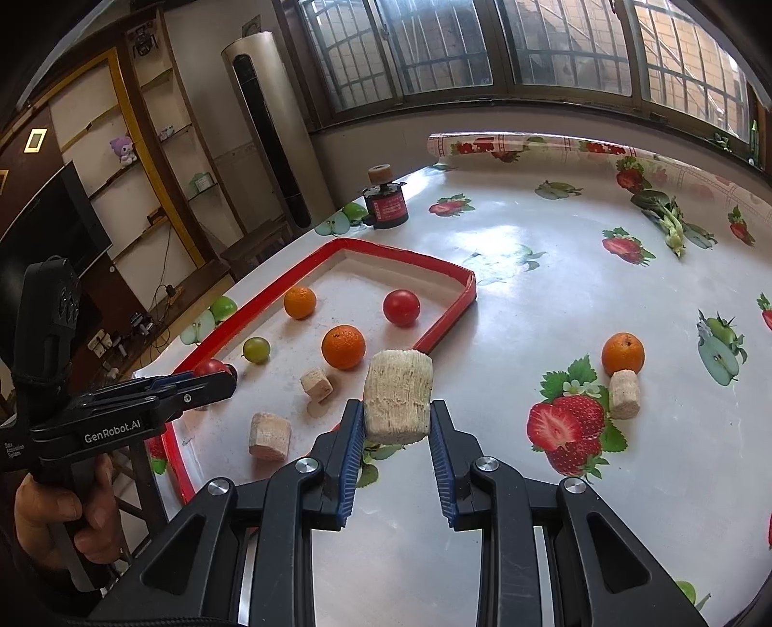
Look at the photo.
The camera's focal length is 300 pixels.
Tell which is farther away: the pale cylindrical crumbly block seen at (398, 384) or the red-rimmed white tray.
Probably the red-rimmed white tray.

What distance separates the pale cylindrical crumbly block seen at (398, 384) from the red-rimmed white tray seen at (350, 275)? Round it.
Straight line: 25 cm.

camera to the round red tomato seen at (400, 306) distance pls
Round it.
It's roughly 25 cm from the lens.

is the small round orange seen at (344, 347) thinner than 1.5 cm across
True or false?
false

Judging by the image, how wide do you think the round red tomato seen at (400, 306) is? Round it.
It's about 3 cm across.

